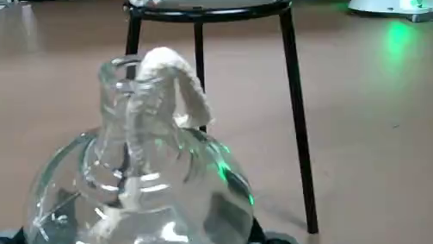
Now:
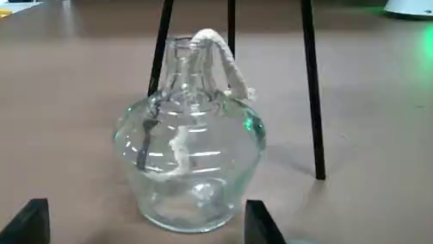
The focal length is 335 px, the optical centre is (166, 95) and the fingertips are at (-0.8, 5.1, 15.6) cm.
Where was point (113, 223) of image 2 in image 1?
out of view
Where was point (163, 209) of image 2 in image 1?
out of view
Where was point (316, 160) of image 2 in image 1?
[307, 213]
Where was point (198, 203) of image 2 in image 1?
out of view
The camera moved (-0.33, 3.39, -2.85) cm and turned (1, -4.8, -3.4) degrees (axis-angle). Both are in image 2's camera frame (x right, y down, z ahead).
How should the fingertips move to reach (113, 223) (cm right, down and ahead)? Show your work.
Same point in image 1: out of view, so can't triangulate
Depth ~ 17.4 cm
Right of the camera = (x - centre x) * depth / focal length = (113 - 166) * 17.4 / 335 = -2.8 cm
Down from the camera = (y - centre y) * depth / focal length = (223 - 95) * 17.4 / 335 = 6.6 cm
Offset = (right, down, depth) - fingertips = (-2.8, 6.6, 17.4) - (-0.8, 5.1, 15.6) = (-2.0, 1.5, 1.8) cm
Between the fingers? no
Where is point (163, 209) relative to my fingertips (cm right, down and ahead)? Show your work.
Same point in image 1: out of view, so can't triangulate
Depth ~ 16.5 cm
Right of the camera = (x - centre x) * depth / focal length = (163 - 166) * 16.5 / 335 = -0.1 cm
Down from the camera = (y - centre y) * depth / focal length = (209 - 95) * 16.5 / 335 = 5.6 cm
Offset = (right, down, depth) - fingertips = (-0.1, 5.6, 16.5) - (-0.8, 5.1, 15.6) = (0.7, 0.5, 0.9) cm
Between the fingers? maybe
